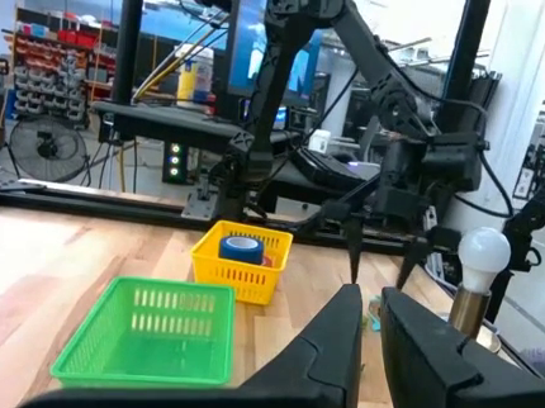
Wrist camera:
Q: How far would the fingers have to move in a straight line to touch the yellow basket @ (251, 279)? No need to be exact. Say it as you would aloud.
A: forty-five centimetres
